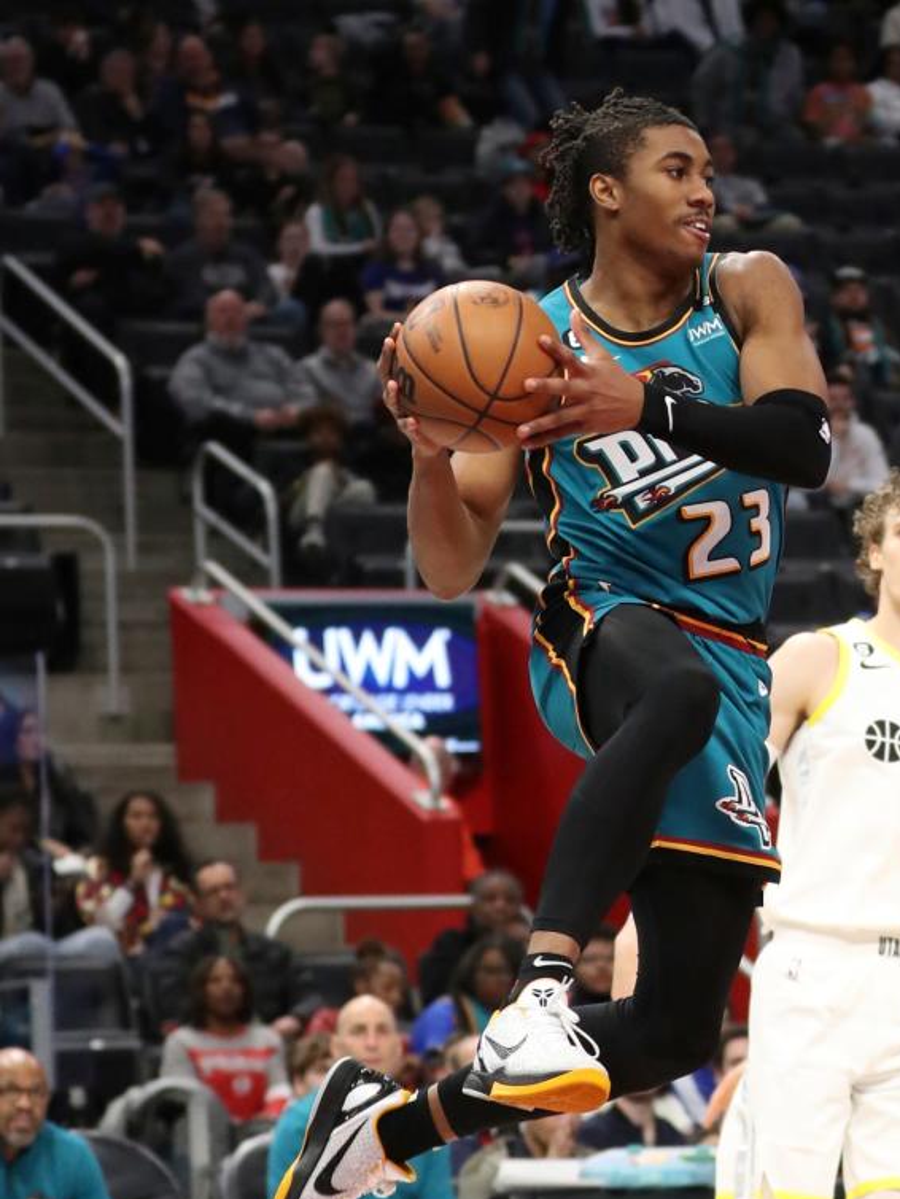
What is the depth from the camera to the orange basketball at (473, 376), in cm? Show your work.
Edges: (474, 280), (474, 451)
Real size parallel to the image plane ≈ 26.5 cm
Size in the image = 451 - 280 = 171 px
Focal length ≈ 5180 px
Distance = focal length × real size / size in the image = 5180 × 26.5 / 171 = 802.7 cm
